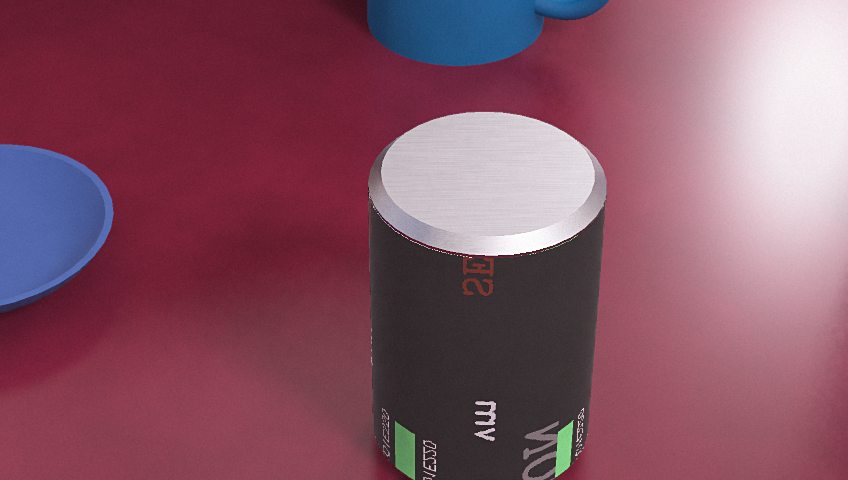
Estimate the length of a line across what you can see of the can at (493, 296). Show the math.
Actual size: about 7.2 cm
Endpoints: (370, 296), (598, 296)
Apparent size = 598 - 370 = 228 px
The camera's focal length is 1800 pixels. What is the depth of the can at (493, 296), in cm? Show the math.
Depth = focal length * actual size / apparent size = 1800 * 7.2 / 228 = 56.8 cm
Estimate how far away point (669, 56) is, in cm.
81.6
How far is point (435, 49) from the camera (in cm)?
80.6
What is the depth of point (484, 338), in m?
0.55
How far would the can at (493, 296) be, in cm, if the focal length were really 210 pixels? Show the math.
Depth = focal length * actual size / apparent size = 210 * 7.2 / 228 = 6.6 cm
